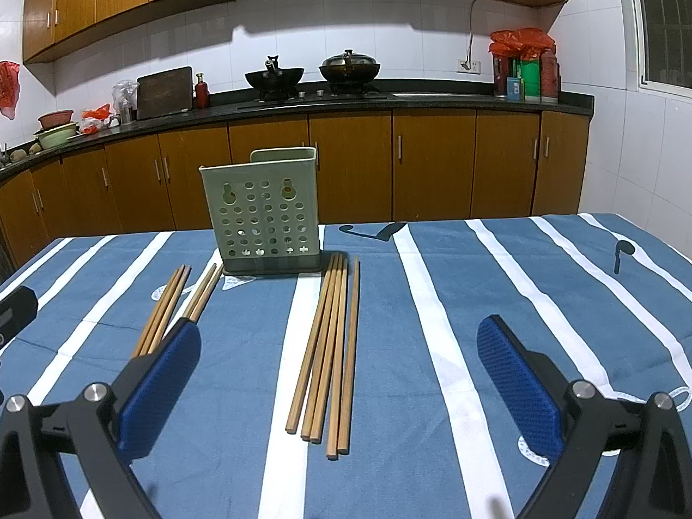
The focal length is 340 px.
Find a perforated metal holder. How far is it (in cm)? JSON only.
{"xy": [262, 203], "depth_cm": 37.0}
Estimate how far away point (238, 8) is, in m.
1.675
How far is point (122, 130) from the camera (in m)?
1.535
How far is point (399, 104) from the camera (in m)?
1.422
